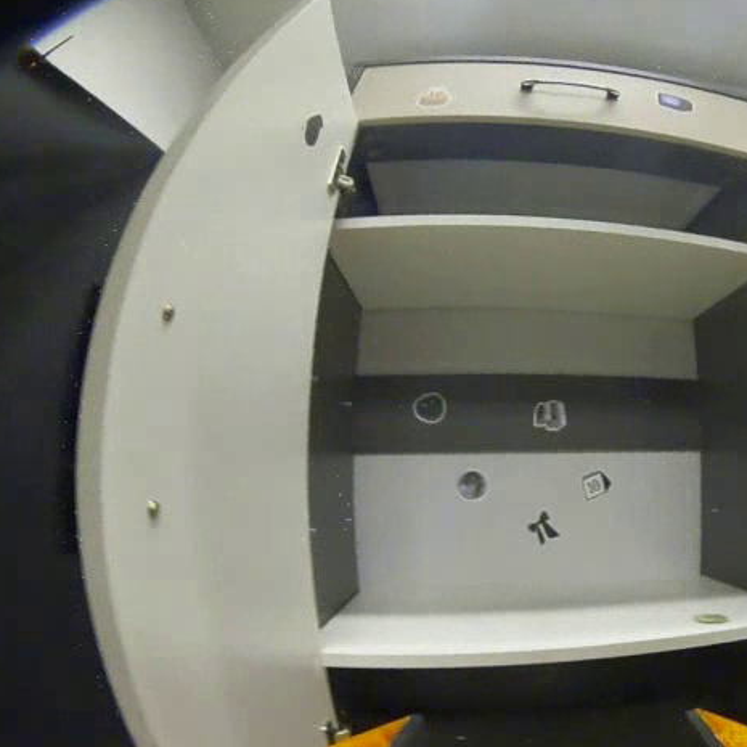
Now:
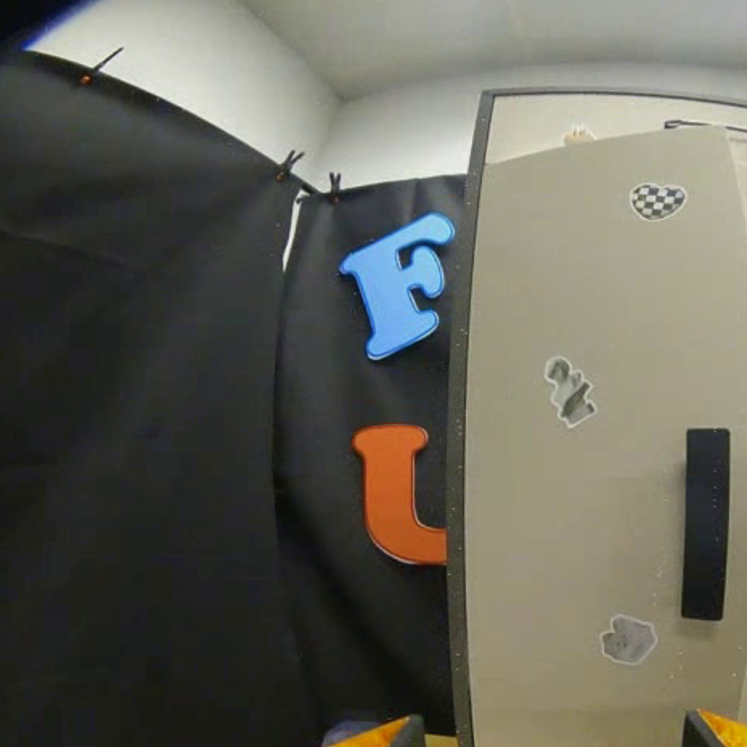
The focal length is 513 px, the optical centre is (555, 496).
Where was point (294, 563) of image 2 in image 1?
hidden
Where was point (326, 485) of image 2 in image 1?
hidden
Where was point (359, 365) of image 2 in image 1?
hidden
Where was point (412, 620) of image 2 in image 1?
hidden
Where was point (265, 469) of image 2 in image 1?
hidden
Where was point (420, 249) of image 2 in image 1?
hidden
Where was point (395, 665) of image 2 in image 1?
hidden
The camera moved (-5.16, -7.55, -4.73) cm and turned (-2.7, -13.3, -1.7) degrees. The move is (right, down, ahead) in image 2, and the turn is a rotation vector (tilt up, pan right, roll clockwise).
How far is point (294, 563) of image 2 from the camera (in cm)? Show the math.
Match in image 1: hidden, so can't triangulate
Depth: about 96.8 cm
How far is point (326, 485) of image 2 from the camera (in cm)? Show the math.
Match in image 1: hidden, so can't triangulate
Depth: about 96.8 cm
